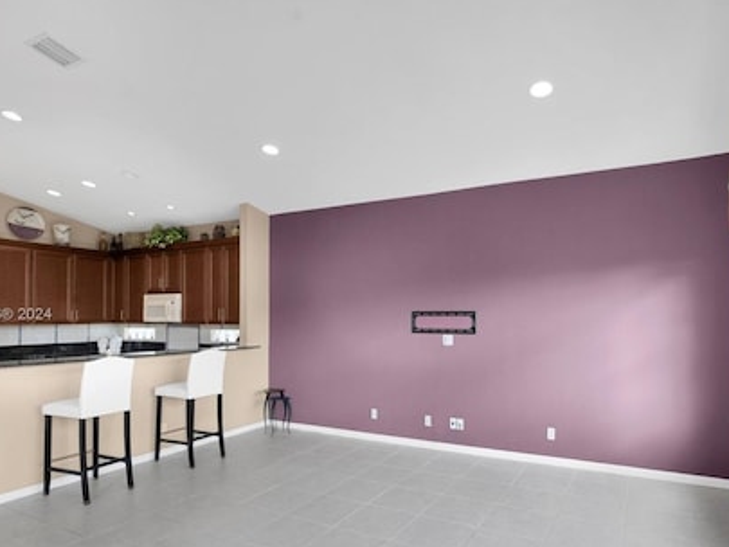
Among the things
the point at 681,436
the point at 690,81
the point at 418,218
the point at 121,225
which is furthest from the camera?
the point at 121,225

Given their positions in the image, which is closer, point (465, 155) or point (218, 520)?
point (218, 520)

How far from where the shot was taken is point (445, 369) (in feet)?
15.0

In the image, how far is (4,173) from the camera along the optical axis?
566cm

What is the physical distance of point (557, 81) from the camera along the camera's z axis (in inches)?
118

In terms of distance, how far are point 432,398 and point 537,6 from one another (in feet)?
11.3

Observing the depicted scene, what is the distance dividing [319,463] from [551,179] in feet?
11.3

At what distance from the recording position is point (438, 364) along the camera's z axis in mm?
4619

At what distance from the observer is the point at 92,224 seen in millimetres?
7092

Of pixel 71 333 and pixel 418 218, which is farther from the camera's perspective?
pixel 71 333

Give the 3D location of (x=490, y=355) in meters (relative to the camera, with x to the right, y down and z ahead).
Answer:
(1.25, 0.82, 4.32)

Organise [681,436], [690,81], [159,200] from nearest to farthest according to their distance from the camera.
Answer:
[690,81]
[681,436]
[159,200]

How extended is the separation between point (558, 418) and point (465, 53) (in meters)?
3.07

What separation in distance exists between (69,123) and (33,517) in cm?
322

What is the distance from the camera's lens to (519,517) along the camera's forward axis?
2.90 m

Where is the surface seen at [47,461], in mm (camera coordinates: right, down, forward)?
(-2418, 1468, 3578)

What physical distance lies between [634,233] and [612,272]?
1.21 feet

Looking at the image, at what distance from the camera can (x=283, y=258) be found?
5869mm

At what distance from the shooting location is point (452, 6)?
2.60 m

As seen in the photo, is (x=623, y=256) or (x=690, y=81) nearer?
(x=690, y=81)

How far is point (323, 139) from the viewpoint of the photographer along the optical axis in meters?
4.10

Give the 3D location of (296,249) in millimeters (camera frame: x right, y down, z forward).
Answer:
(-812, -269, 5771)

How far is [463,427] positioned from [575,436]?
3.48 ft
